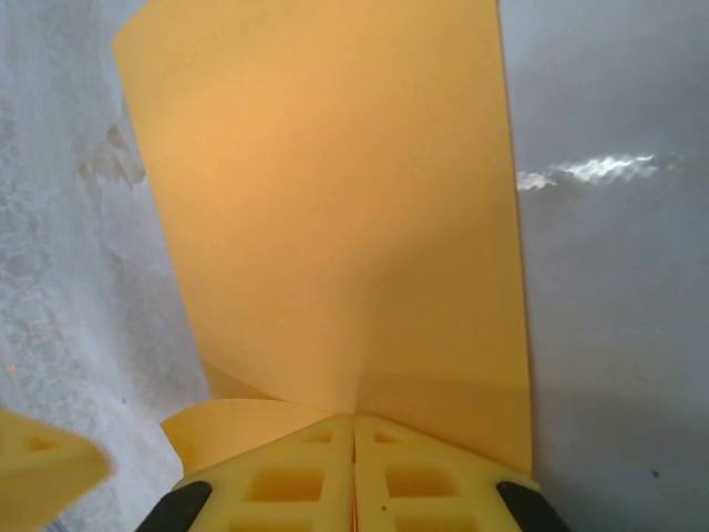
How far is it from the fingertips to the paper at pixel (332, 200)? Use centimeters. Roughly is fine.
5cm
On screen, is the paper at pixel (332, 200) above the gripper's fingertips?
yes
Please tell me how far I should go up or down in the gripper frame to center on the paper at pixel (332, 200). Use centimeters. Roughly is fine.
up: 5cm
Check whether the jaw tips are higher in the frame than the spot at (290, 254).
no
